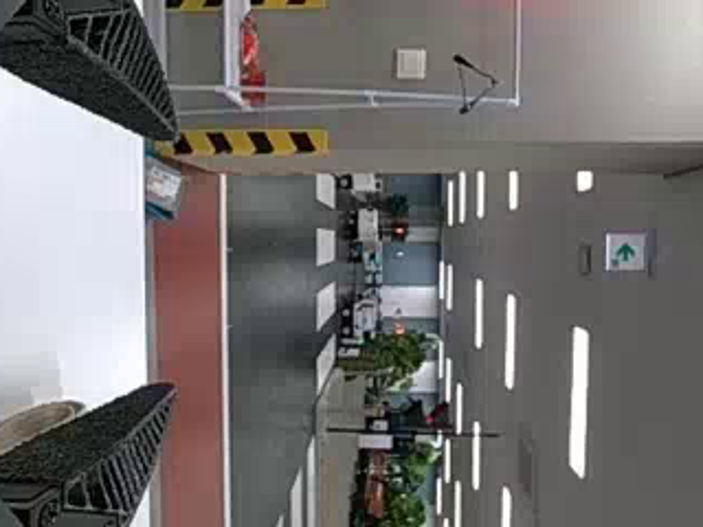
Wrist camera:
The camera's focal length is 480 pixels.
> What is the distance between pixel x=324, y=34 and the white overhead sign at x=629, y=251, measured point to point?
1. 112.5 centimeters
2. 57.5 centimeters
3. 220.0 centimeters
3
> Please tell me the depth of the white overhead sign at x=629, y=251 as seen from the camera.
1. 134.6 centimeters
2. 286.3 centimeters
2
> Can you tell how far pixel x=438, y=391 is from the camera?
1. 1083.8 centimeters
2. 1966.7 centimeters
1
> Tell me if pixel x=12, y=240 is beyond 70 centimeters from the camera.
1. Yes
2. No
2
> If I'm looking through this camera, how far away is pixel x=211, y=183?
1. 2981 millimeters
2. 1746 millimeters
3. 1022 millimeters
1
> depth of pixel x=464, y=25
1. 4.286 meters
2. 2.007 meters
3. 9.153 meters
2
